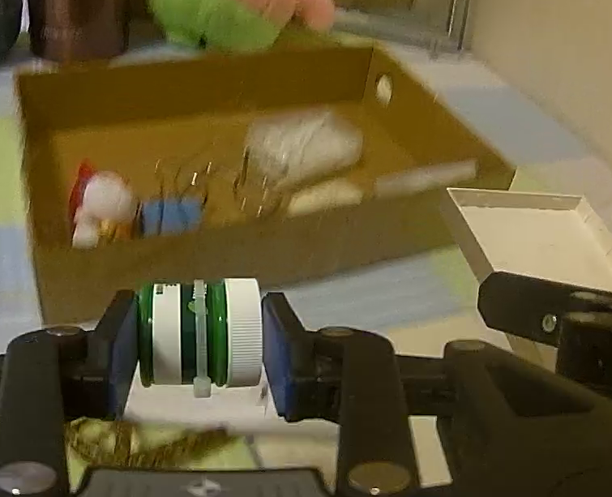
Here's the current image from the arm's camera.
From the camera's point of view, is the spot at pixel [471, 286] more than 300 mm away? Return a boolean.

True

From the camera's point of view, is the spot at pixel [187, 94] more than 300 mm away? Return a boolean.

True

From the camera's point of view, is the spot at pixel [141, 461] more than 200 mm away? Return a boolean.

True

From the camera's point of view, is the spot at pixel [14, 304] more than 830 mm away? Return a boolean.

False

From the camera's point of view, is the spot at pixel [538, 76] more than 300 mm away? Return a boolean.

True

